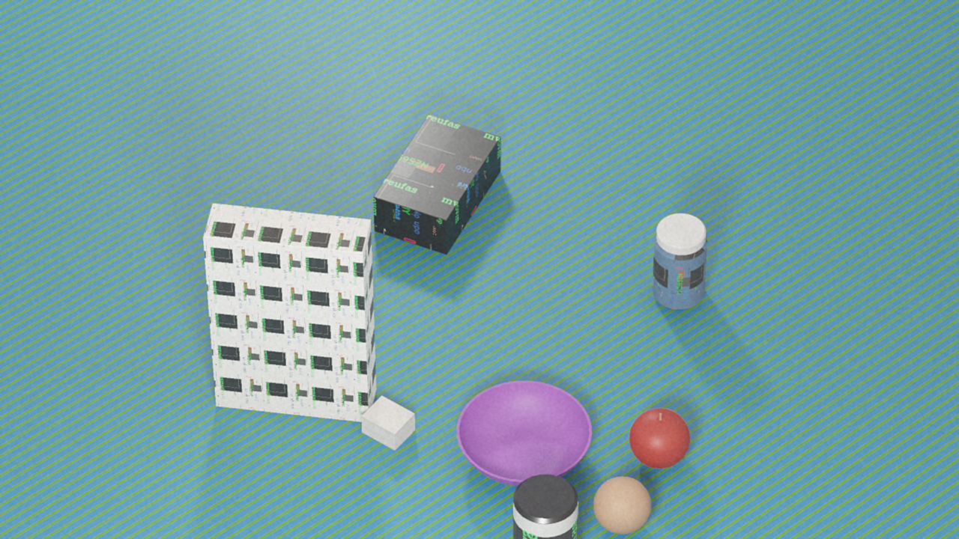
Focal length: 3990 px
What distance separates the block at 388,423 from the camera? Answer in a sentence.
The image puts the block at 388,423 at a depth of 4.71m.
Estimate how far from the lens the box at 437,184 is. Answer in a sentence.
The box at 437,184 has a depth from the camera of 4.94m.
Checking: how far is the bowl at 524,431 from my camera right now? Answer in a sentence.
Measured from the camera, the bowl at 524,431 is 4.73m away.
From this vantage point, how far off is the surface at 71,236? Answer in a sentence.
Measured from the camera, the surface at 71,236 is 4.97m away.
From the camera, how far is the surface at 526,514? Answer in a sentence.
From the viewpoint of this photo, the surface at 526,514 is 4.51m away.
